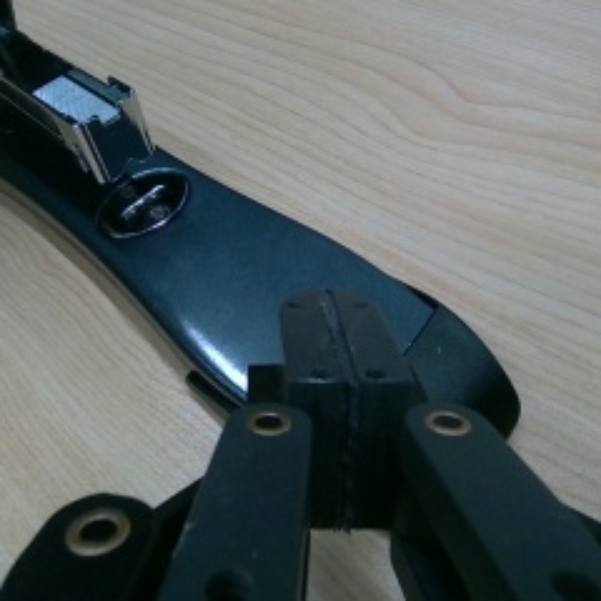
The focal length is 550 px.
[INFO] the metal staple magazine located at <73, 106> ↔ the round anvil located at <146, 201> distance (cm): 3.0
[INFO] the round anvil located at <146, 201> size along longest axis (cm): 2.7
[INFO] the metal staple magazine located at <73, 106> distance from lens (cm): 13.9
